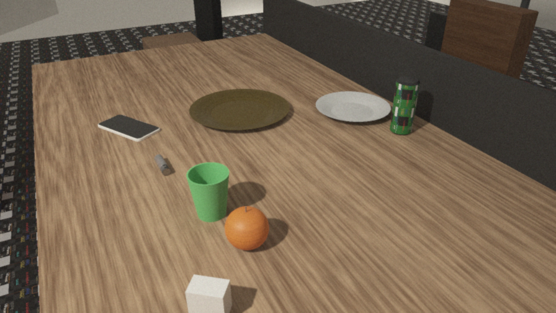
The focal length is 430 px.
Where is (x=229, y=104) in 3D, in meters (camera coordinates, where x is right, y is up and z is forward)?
(-0.135, 0.147, 1.206)

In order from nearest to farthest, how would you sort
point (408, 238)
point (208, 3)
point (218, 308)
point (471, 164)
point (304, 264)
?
point (218, 308) < point (304, 264) < point (408, 238) < point (471, 164) < point (208, 3)

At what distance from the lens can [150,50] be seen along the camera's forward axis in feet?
5.444

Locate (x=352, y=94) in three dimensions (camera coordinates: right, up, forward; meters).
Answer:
(0.211, 0.176, 1.227)

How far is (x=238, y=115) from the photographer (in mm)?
1139

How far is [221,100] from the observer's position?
3.998 feet

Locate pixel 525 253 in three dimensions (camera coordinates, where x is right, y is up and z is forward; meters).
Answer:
(0.400, -0.157, 0.694)

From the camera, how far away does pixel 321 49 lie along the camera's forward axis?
1.489 m

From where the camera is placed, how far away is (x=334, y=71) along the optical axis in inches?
56.96

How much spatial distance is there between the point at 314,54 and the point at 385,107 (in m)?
0.475

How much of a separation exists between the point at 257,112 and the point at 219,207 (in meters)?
0.457

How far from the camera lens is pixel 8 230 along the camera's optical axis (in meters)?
1.861

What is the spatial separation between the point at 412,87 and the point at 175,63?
0.885 metres

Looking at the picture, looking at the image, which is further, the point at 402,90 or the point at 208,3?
the point at 208,3

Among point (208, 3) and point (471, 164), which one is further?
point (208, 3)

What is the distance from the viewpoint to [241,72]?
1.441 m

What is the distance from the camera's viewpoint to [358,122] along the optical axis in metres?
1.109

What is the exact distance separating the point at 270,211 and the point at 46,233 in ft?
1.280

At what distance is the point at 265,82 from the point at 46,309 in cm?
92.5

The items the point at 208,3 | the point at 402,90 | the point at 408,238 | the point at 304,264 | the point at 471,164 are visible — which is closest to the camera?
the point at 304,264

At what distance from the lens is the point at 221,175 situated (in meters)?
0.776

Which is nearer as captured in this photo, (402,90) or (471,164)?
(471,164)

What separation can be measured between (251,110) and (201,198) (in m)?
0.478
